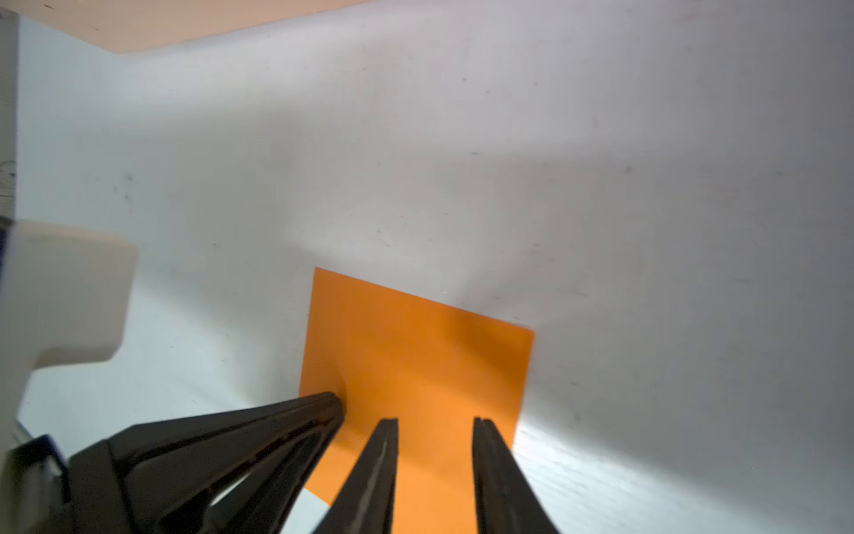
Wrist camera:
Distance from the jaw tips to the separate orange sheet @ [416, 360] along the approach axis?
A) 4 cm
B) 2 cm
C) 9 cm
A
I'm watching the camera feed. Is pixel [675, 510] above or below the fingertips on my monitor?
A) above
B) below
B
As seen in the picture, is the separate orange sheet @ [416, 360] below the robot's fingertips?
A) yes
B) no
B
